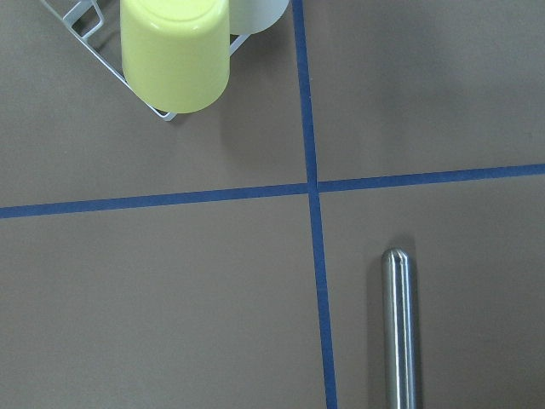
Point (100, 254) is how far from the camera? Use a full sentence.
The estimated depth of point (100, 254) from the camera is 361 mm.
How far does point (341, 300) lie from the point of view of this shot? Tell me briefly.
Point (341, 300) sits 359 mm from the camera.
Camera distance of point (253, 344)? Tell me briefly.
The range from the camera to point (253, 344) is 358 mm.
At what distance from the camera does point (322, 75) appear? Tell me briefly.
The depth at point (322, 75) is 366 mm.
